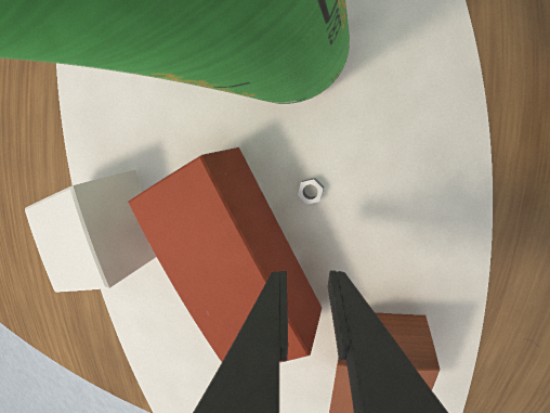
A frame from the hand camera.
Q1. Along the viewing direction, how far away is the box at (224, 248), in cm?
A1. 11.2

Q2. In this image, which is closer: the can at (146, 7) or the spot at (217, 190)?
A2. can at (146, 7)

Q3. How much distance separates the camera from the spot at (113, 73), in cm?
A3. 14.9

Q4. how far away is the block at (90, 233) from the camera in this shot
(Unit: cm)
A4. 12.0

Q5. Estimate the distance that separates the nut at (305, 196) and the can at (146, 7). (Unit: cm)
A5. 11.6

Q6. The nut at (305, 196) is how far from the camera, in cm?
A6. 13.6

Q7. distance from camera to the spot at (532, 51), in cm?
A7. 9.9

